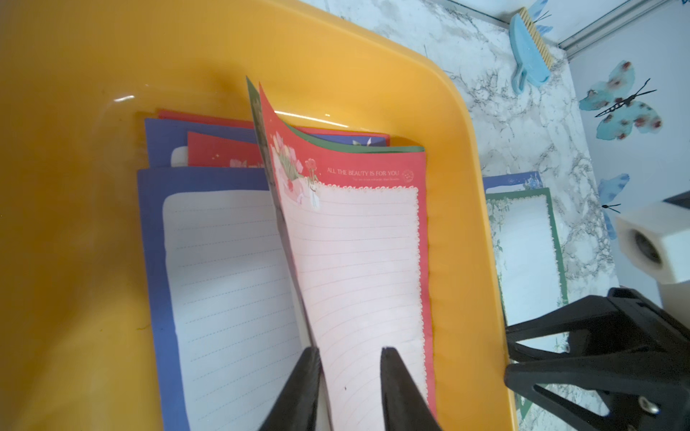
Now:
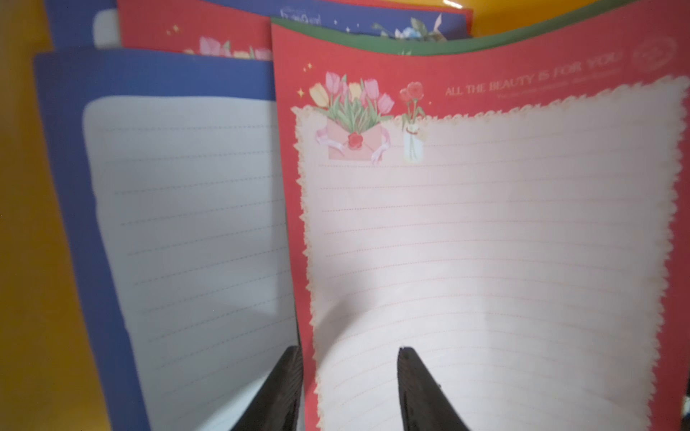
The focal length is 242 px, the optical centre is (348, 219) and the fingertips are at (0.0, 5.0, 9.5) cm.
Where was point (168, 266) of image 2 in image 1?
[203, 293]
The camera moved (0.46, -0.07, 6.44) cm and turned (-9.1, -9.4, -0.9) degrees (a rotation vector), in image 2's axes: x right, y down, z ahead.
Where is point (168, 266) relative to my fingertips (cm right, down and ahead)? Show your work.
In image 1: (203, 293)
Lens distortion: small
Without the rotation = (203, 293) rotated by (9.1, 9.4, 0.9) degrees = (255, 247)
Disparity in x = 255 − 168 = 87 px
Pixels from centre = 255 − 348 = -93 px
Depth = (focal length × move right − pixels from centre × move ahead) ÷ disparity = (242 × 0.46 − (-93) × 6.44) ÷ 87 = (111.32 − (-598.92)) ÷ 87 = 710.24 ÷ 87 = 8.2 cm
Right of the camera = (x − centre x) × depth ÷ focal length = (168 − 348) × 8.2 ÷ 242 = -6.1 cm
Down from the camera = (y − centre y) × depth ÷ focal length = (266 − 219) × 8.2 ÷ 242 = 1.6 cm
Offset = (right, down, depth) − fingertips = (-6.1, 1.6, 8.2) − (0.0, 5.0, 9.5) = (-6.1, -3.4, -1.3) cm
Would the fingertips close on that exact spot? no
